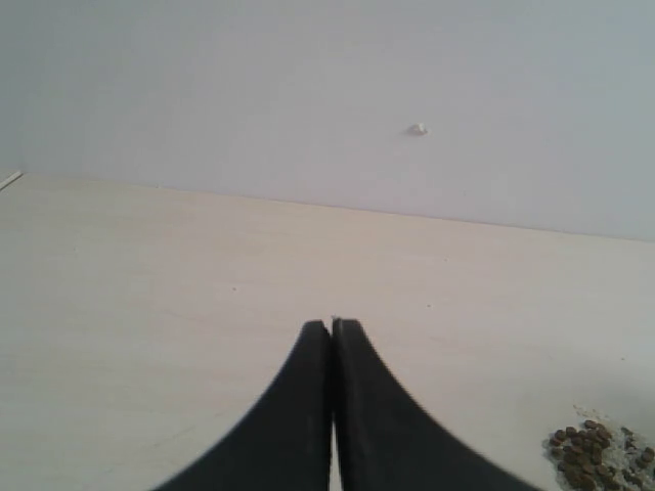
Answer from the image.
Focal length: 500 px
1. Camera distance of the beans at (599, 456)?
around 378 mm
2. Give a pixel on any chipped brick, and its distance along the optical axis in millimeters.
I can't find the chipped brick in this picture.
